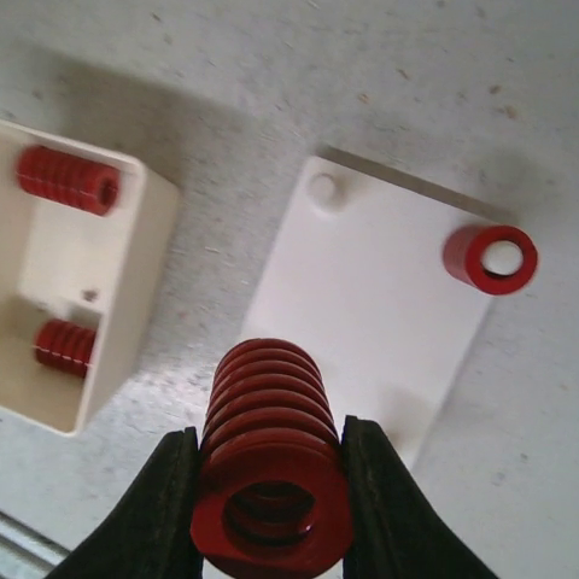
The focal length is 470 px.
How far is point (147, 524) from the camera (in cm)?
6.1
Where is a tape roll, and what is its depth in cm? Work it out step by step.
Position in the image: (468, 244)
Edge pixels: (490, 226), (490, 293)
Span in pixels = 293 - 226 = 67 px
Actual span ~ 2.9 cm
Distance from the camera = focal length * actual span / span in pixels = 470 * 2.9 / 67 = 20.3 cm
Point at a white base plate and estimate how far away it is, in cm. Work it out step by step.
Position in the image: (355, 288)
Edge pixels: (264, 272), (467, 350)
Span in pixels = sqrt((467 - 264)**2 + (350 - 272)**2) = 217 px
Actual span ~ 12.1 cm
Distance from the camera = focal length * actual span / span in pixels = 470 * 12.1 / 217 = 26.2 cm
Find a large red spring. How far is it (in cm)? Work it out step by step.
Position in the image: (63, 177)
Edge pixels: (17, 163), (117, 194)
Span in pixels = sqrt((117 - 17)**2 + (194 - 163)**2) = 105 px
Actual span ~ 5.8 cm
Distance from the camera = focal length * actual span / span in pixels = 470 * 5.8 / 105 = 26.0 cm
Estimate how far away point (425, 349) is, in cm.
25.7
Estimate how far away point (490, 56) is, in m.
0.248
